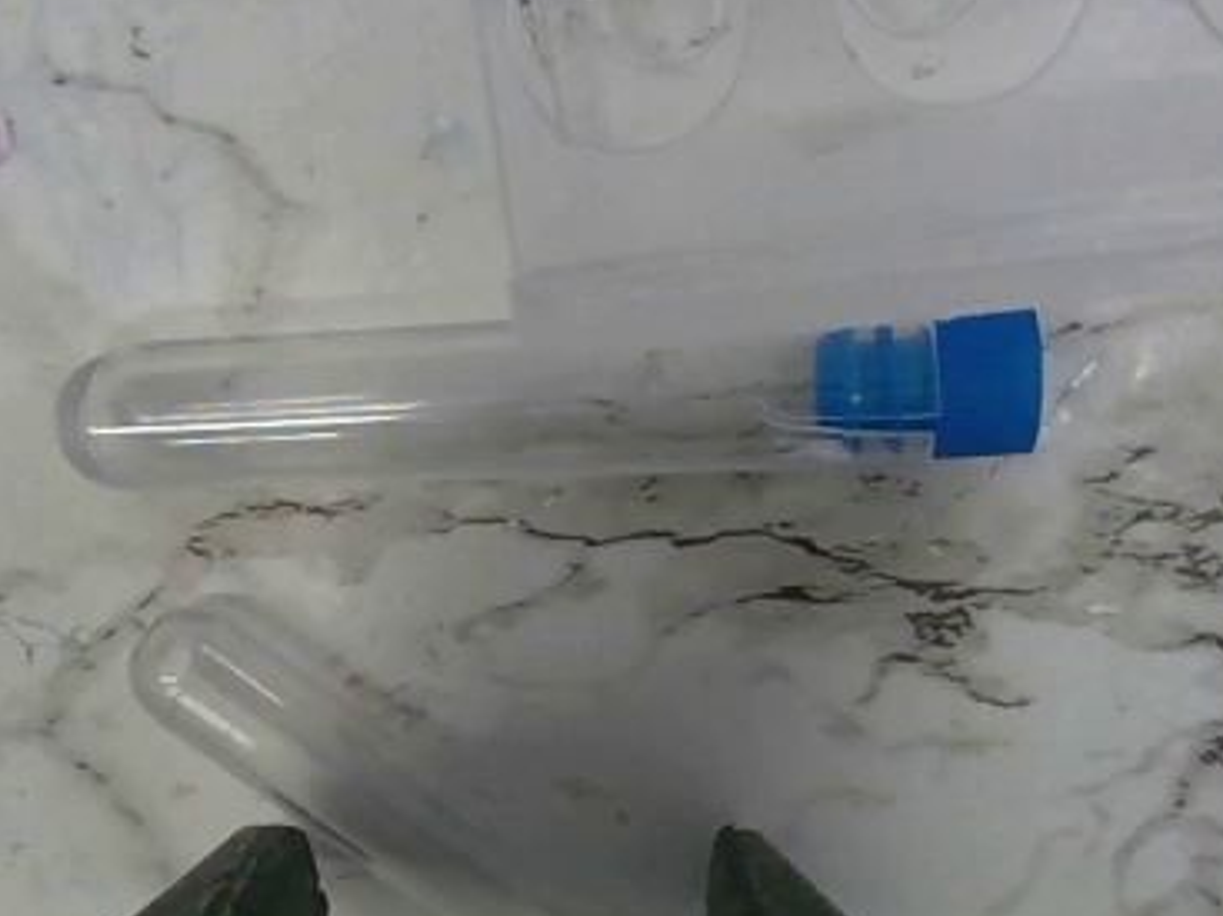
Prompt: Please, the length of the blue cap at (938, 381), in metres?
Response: Judging from the image, the blue cap at (938, 381) is about 0.017 m long.

